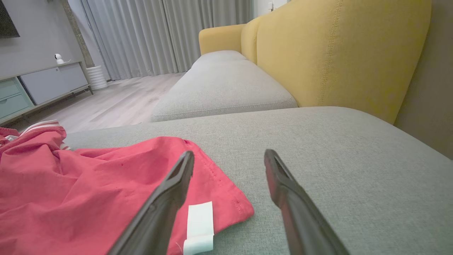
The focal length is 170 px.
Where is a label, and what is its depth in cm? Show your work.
Location: (199, 219)
Endpoints: (187, 228), (213, 228)
Apparent size = 213 - 187 = 26 px
True size ≈ 2.5 cm
Distance from the camera = focal length · true size / apparent size = 170 · 2.5 / 26 = 16.3 cm
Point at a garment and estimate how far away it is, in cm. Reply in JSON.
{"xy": [88, 184], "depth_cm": 19.4}
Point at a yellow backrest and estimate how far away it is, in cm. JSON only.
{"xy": [339, 53], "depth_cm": 47.1}
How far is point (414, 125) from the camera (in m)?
0.517
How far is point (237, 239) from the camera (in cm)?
16.8
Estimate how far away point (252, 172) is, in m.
0.238
